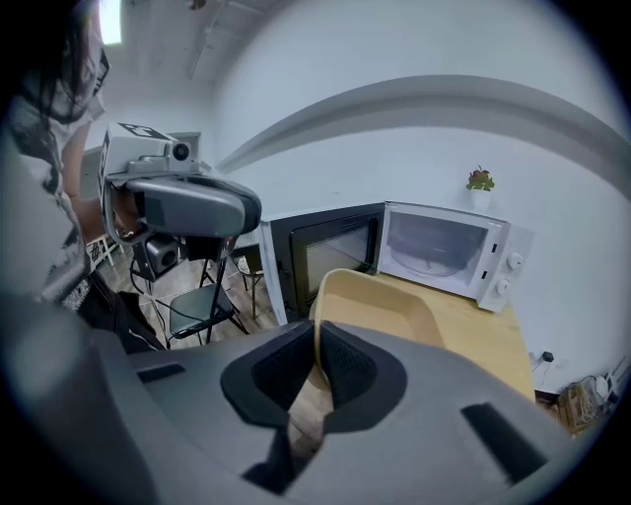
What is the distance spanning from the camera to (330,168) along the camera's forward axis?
86.2 centimetres

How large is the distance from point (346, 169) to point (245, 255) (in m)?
0.87

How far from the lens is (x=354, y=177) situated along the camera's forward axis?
2.556 ft

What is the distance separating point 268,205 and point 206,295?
39.75 inches

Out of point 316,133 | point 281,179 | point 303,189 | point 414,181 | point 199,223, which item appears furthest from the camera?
point 281,179

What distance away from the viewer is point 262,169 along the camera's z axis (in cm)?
136.6

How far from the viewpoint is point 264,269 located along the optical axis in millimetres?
257

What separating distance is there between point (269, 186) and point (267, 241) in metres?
1.35

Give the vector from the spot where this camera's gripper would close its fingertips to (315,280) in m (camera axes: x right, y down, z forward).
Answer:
(0.003, 0.013, 0.198)

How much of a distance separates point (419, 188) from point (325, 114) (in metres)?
0.71

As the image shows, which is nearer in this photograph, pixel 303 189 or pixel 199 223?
pixel 199 223

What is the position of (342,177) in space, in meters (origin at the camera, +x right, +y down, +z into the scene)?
(0.153, -0.425, 0.828)

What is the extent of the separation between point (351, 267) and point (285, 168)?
1094mm

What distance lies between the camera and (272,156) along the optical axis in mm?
1206

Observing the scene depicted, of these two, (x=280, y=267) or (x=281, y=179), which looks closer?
(x=280, y=267)

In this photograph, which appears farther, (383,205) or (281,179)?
(281,179)

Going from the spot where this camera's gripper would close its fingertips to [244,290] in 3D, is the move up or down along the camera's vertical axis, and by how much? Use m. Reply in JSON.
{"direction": "down", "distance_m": 0.414}

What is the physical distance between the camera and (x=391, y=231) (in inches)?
24.18

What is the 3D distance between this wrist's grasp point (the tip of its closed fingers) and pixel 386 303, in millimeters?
115

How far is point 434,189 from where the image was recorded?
53.2 cm

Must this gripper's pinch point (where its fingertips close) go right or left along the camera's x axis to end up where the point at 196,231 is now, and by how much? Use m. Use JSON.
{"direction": "left", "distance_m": 0.064}

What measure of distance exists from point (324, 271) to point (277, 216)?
166 millimetres

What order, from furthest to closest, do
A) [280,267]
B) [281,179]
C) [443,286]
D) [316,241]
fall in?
[281,179] → [443,286] → [316,241] → [280,267]

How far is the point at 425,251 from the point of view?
54.9 cm

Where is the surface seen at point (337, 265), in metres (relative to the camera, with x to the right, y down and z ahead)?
(0.050, 0.041, 0.351)

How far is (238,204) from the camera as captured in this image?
77 mm

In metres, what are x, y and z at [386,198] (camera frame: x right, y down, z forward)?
(0.356, -0.253, 0.694)
